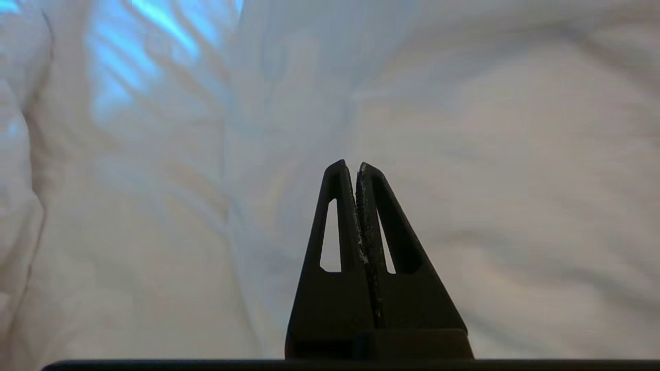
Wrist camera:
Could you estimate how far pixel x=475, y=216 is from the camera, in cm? 26.4 centimetres from the camera.
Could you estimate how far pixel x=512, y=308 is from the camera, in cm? 24.7 centimetres from the camera.
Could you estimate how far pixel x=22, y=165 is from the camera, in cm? 37.7 centimetres from the camera.
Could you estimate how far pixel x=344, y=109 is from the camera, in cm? 33.4 centimetres from the camera.
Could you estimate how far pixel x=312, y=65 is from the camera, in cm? 36.7 centimetres from the camera.
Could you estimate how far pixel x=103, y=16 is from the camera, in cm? 49.6 centimetres from the camera.
